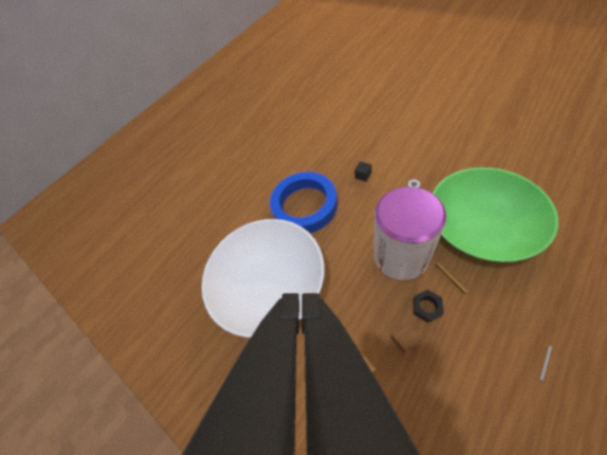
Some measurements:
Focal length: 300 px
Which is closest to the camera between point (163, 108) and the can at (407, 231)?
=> can at (407, 231)
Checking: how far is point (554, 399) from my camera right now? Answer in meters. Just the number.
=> 0.30
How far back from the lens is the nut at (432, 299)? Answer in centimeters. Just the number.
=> 37
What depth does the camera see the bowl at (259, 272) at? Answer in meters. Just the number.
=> 0.44
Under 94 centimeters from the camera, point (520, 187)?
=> Yes
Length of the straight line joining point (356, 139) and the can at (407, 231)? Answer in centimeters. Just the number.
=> 29
